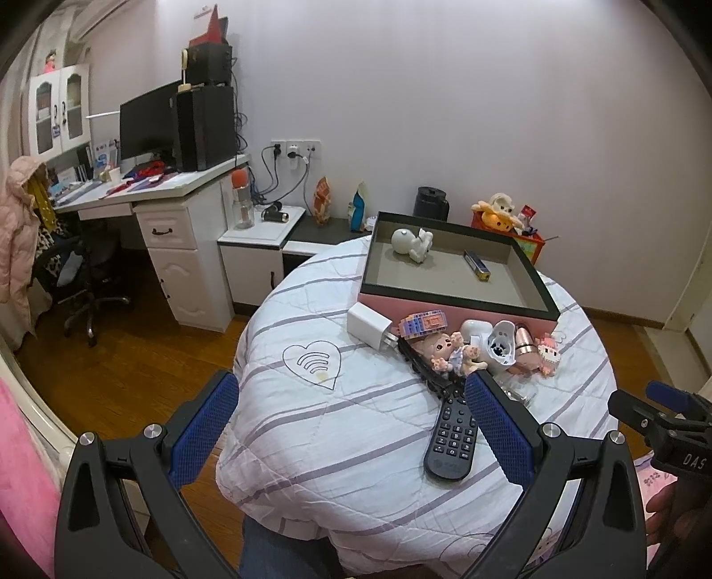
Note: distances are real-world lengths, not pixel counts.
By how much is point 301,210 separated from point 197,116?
0.690 metres

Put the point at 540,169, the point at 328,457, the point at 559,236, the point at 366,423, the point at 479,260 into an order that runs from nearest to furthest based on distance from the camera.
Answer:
the point at 328,457, the point at 366,423, the point at 479,260, the point at 540,169, the point at 559,236

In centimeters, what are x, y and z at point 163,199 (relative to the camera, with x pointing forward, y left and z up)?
(81.3, 70.0, 35.0)

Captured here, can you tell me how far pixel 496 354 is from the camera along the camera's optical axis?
278 millimetres

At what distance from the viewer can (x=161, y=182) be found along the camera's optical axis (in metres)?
0.847

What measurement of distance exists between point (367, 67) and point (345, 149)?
1.381 feet

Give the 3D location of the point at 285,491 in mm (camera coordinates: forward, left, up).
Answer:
(197, 58, -181)

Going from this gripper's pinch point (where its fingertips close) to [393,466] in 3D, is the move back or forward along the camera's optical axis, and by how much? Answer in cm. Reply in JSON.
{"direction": "forward", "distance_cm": 7.7}

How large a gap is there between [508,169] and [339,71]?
905 millimetres

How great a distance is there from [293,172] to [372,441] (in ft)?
4.162

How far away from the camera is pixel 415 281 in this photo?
423 mm

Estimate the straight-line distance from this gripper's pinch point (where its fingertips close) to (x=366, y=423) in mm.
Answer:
144

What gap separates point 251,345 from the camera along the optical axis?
320 millimetres

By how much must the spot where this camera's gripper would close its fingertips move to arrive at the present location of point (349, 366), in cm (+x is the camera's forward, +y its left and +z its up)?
(16.4, 0.0, -4.7)

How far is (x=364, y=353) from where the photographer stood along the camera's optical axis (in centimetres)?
31.1

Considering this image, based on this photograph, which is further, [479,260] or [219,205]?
[219,205]

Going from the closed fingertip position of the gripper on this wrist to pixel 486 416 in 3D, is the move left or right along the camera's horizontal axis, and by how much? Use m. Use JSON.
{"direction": "right", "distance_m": 0.051}

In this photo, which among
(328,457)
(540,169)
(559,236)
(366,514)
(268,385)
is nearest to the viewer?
(366,514)

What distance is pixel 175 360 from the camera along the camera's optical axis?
3.566 feet

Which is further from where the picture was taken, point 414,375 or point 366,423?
point 414,375

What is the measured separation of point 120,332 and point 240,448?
59.05 inches

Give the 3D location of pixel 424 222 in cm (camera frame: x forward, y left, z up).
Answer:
(49.5, -14.2, 13.2)

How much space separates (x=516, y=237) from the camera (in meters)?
1.028

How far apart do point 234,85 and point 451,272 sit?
1310mm

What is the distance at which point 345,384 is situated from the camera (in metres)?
0.275

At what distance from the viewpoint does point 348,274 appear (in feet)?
1.415

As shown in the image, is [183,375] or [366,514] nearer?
[366,514]
